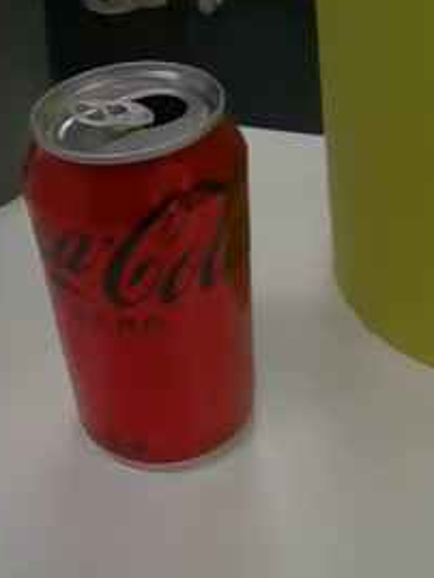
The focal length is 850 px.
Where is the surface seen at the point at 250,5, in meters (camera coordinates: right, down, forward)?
(0.081, -0.751, 2.388)

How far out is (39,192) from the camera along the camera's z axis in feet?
0.76

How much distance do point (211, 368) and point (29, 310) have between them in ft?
0.43

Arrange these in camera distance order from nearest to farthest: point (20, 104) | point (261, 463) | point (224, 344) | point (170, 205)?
point (170, 205) < point (224, 344) < point (261, 463) < point (20, 104)

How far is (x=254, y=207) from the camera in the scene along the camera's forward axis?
0.42m

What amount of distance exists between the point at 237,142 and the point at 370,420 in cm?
12.0

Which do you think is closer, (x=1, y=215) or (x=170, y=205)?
(x=170, y=205)

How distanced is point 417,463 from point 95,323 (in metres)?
0.12

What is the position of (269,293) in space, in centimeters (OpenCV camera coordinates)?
(2.2, 0.3, 36.9)

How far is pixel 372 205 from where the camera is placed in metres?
0.30

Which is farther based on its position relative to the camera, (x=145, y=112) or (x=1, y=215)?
(x=1, y=215)

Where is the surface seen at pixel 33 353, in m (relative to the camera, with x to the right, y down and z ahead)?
(-0.076, 0.027, 0.346)

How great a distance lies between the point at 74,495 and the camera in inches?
11.16

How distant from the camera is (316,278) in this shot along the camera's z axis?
37.3cm

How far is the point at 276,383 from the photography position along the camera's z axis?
32.5 centimetres

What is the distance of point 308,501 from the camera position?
10.98 inches

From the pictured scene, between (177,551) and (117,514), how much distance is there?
0.083 feet

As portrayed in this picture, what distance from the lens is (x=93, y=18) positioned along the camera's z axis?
7.840 feet

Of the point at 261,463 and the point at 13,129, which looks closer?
the point at 261,463

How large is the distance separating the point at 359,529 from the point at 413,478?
0.03m

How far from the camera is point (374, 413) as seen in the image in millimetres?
310

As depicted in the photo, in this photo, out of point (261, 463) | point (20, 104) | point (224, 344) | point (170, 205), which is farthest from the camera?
point (20, 104)
